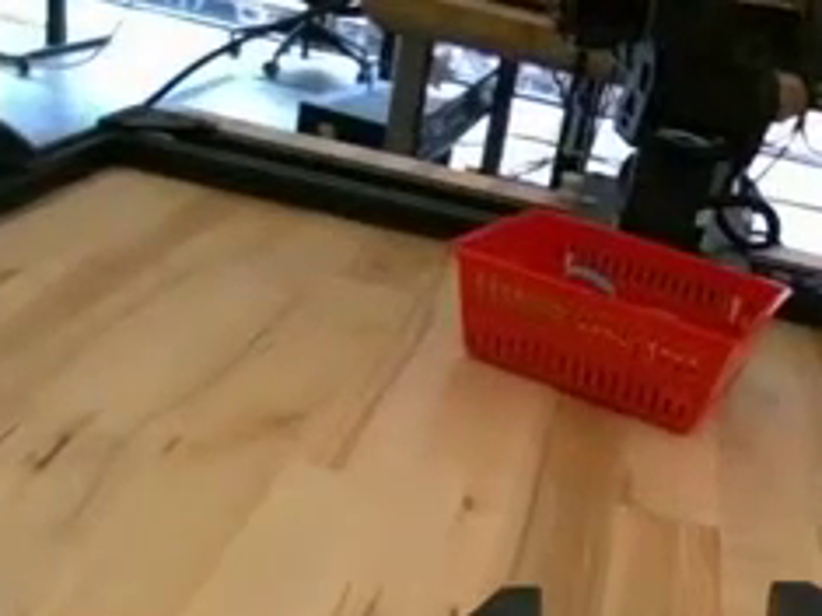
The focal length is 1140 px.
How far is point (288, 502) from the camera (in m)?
0.422
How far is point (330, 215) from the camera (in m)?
0.736
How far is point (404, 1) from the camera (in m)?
1.865
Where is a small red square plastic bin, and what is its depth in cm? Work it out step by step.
Pixel: (606, 316)
Edge pixels: (461, 265), (741, 363)
Size in pixels = √((741 - 461)² + (363 - 265)²) = 297 px
Real size ≈ 14.5 cm
Depth = focal length · real size / size in pixels = 1140 · 14.5 / 297 = 55.7 cm
